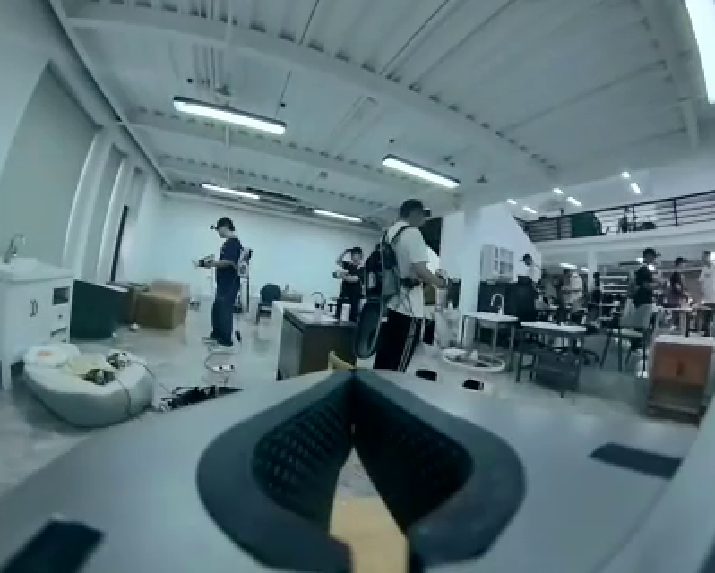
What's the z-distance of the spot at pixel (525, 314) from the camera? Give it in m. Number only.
3.99
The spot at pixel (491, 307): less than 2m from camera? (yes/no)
No.
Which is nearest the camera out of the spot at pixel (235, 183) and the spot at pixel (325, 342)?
spot at pixel (325, 342)
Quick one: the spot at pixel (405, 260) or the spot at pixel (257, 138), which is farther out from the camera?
spot at pixel (257, 138)
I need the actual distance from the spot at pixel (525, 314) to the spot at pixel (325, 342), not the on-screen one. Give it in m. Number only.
3.50
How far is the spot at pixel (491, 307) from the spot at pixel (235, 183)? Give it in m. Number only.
5.00
